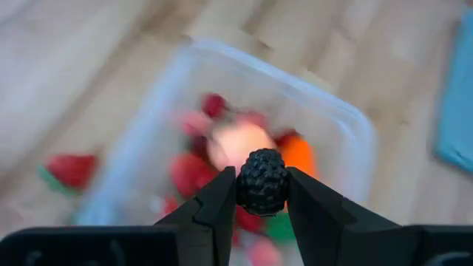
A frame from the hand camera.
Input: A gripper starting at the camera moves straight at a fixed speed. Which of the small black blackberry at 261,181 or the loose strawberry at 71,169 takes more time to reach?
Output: the loose strawberry
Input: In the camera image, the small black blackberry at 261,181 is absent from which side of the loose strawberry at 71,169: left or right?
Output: left
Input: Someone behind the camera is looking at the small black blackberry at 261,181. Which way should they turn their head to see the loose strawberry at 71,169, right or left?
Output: left
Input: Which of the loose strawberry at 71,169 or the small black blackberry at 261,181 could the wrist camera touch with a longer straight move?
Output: the loose strawberry
